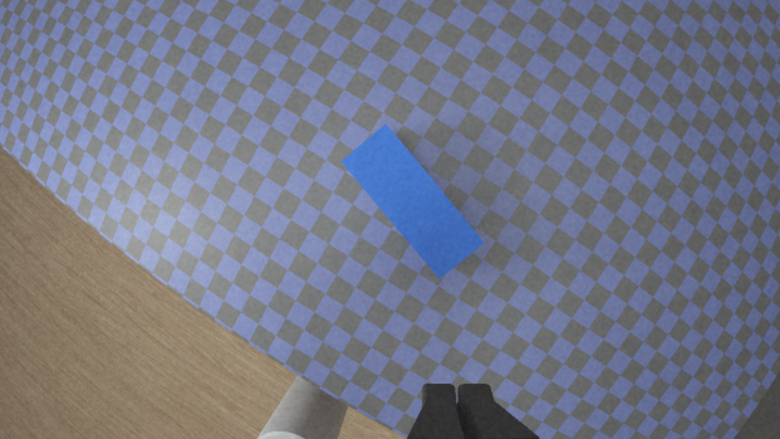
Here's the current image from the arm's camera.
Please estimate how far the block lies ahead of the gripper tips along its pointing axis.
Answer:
Approximately 25.0 cm.
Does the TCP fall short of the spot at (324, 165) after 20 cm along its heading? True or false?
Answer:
True.
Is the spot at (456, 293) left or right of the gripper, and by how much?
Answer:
Around 1.9 cm right.
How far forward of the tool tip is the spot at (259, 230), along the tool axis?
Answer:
Approximately 31.2 cm.
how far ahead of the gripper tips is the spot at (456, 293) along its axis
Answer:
31.2 cm forward.
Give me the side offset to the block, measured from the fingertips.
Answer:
It's 2.2 cm left.
